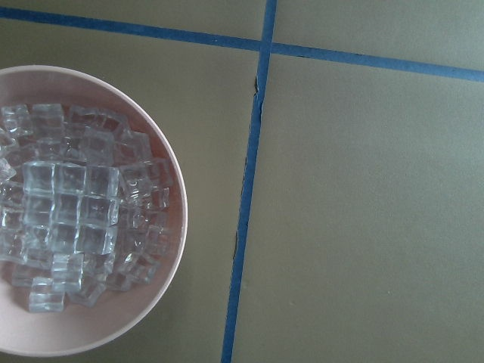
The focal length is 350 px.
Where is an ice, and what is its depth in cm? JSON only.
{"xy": [66, 270], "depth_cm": 28.6}
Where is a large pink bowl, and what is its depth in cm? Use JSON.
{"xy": [78, 329], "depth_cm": 27.0}
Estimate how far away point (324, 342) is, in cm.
34.7
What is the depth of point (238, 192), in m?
0.338
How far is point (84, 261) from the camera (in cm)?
28.8
